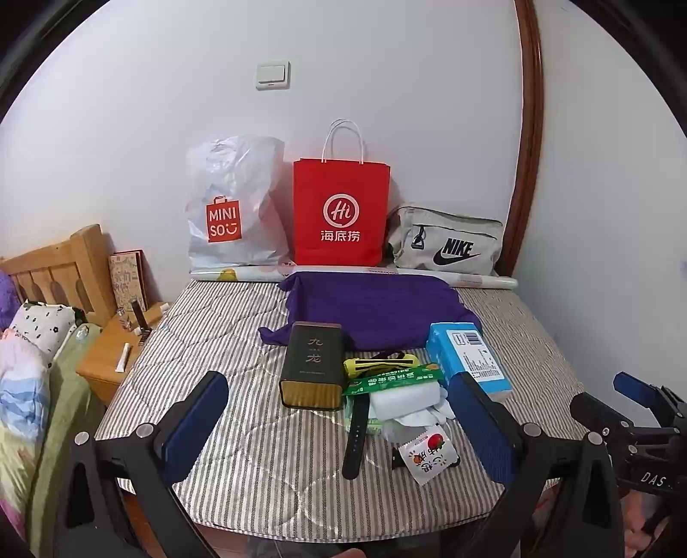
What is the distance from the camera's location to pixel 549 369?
0.409 m

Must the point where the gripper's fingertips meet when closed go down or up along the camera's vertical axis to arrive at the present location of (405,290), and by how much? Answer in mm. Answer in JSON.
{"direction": "up", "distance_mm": 51}

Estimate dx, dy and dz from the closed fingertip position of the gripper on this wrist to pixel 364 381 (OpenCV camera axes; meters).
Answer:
(0.032, 0.073, 0.196)

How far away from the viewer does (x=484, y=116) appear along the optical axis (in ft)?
1.880

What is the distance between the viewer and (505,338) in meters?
0.491

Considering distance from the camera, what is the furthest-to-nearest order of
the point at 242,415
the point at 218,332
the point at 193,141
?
the point at 193,141 → the point at 218,332 → the point at 242,415

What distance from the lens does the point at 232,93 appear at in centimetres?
50.5

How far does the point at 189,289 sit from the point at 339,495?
1.799ft

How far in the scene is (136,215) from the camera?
641 millimetres

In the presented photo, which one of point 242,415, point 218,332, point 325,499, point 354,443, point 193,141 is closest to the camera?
point 325,499

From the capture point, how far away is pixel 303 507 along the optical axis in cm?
22.3

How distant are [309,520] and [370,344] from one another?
29.1cm

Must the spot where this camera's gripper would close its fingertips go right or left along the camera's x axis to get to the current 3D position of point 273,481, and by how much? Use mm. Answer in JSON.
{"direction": "left", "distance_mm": 76}

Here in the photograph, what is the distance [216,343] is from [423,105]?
778 millimetres

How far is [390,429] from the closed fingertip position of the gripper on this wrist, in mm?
210

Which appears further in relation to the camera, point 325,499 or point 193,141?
point 193,141

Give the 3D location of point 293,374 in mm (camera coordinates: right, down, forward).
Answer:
(-56, 95, 314)

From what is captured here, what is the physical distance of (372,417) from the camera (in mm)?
308

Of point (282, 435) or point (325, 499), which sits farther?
point (282, 435)

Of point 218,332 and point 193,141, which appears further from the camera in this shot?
point 193,141

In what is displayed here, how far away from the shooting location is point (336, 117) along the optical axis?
0.577m

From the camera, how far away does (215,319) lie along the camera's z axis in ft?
1.597

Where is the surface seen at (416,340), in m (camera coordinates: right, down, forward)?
(0.134, 0.073, 0.442)

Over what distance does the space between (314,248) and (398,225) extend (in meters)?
0.230

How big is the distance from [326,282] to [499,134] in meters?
0.723

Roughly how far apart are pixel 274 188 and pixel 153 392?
53.0 centimetres

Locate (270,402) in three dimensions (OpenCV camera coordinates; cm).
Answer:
(-9.7, 14.7, 34.4)
